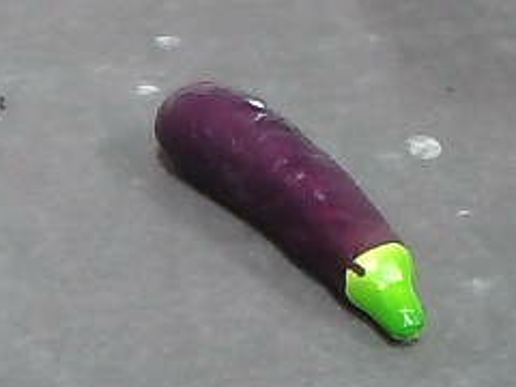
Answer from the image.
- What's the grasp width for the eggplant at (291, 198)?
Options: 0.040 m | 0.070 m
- 0.040 m
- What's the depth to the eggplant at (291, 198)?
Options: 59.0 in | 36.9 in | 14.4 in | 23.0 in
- 14.4 in
